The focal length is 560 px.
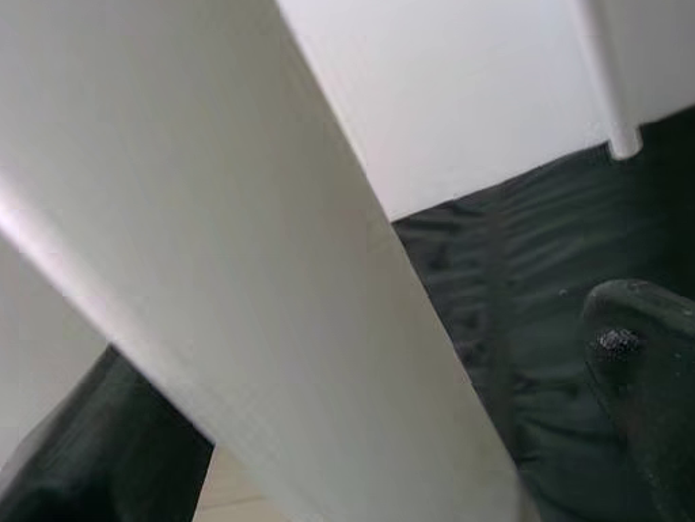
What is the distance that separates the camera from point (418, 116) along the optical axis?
586 millimetres

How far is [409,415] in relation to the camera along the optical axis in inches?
2.79

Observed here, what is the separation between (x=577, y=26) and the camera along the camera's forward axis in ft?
1.659

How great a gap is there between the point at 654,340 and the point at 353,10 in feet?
1.726

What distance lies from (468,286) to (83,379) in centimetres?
43.8

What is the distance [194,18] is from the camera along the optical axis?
0.062m

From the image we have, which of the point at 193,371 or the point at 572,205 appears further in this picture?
the point at 572,205

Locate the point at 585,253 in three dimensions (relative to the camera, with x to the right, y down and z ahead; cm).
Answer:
(19.0, -0.6, 43.1)

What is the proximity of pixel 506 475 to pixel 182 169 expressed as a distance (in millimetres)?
68

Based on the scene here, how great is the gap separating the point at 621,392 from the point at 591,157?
1.725 ft

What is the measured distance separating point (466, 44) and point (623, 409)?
513 mm

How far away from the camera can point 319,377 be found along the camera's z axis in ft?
0.207

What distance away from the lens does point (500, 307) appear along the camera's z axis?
0.434 metres

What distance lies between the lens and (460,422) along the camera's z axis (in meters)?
0.080

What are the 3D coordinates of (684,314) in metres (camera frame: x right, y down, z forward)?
(0.044, 0.007, 0.069)

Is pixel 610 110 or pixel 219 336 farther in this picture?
pixel 610 110

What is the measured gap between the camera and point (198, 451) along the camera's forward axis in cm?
7.0

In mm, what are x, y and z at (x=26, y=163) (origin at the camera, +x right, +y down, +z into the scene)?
(-33, -10, 58)

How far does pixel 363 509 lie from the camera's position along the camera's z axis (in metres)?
0.069

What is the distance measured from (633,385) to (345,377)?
0.150 feet
